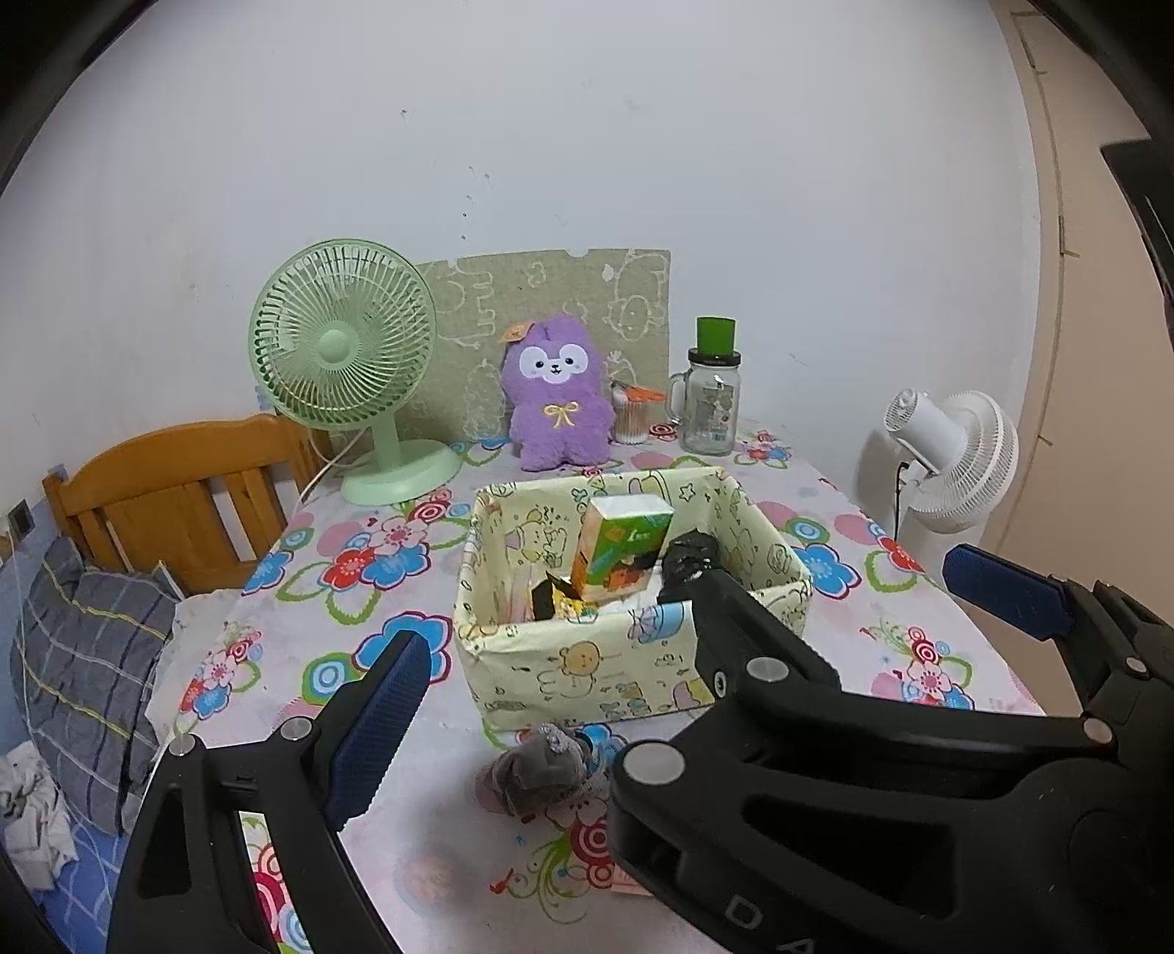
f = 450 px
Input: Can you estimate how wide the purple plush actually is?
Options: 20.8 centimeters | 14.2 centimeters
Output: 14.2 centimeters
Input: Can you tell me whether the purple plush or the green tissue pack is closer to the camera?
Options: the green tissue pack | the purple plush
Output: the green tissue pack
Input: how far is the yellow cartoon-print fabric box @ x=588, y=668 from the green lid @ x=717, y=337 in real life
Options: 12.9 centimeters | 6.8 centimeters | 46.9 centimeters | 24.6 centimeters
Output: 46.9 centimeters
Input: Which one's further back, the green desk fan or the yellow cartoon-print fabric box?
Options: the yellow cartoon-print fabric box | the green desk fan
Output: the green desk fan
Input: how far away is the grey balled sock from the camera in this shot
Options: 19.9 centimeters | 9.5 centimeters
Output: 19.9 centimeters
